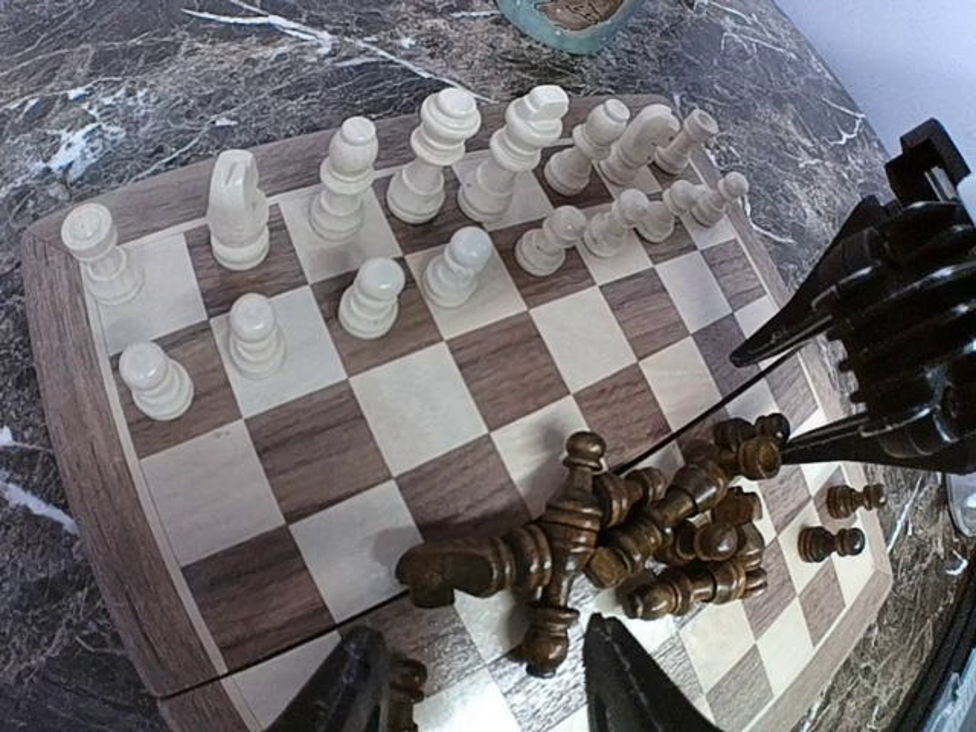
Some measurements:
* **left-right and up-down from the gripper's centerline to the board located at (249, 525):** 59 mm left, then 2 mm up
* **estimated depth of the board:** 120 mm
